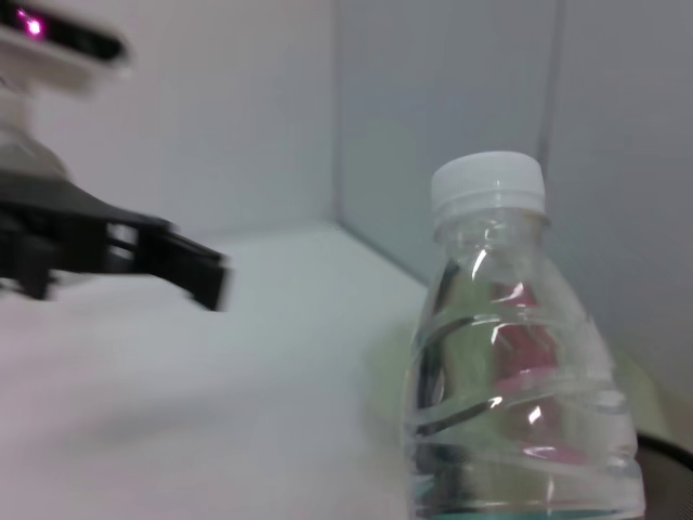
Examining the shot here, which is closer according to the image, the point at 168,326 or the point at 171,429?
the point at 171,429

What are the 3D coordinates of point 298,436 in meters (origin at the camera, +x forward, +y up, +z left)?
(0.519, -0.138, 0.044)

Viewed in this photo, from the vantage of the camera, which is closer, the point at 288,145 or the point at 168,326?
the point at 168,326

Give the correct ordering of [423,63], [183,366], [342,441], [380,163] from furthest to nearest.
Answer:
[380,163] > [423,63] > [183,366] > [342,441]

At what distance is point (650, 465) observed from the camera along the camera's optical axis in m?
0.35

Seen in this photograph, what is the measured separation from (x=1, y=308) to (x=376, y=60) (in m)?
0.50

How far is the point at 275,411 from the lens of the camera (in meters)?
0.55

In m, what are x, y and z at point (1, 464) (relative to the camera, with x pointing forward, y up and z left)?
(0.484, -0.148, 0.258)

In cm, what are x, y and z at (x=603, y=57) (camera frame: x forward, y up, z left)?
(49.7, 15.3, -18.7)

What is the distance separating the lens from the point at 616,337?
53.6 cm

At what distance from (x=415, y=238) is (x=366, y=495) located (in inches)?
14.88

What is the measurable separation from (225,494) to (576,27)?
43.5 centimetres

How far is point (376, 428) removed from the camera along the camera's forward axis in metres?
0.53

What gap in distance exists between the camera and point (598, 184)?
0.52 metres

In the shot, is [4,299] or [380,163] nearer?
[4,299]

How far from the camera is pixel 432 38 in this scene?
2.228 feet

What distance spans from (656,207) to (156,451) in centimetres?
41.2

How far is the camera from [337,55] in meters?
0.87

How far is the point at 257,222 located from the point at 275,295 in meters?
0.18

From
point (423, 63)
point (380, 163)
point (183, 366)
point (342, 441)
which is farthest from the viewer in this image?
point (380, 163)

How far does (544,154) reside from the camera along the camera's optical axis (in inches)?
22.38

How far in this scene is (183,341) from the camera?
651 millimetres

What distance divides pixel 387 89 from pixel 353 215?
7.91 inches
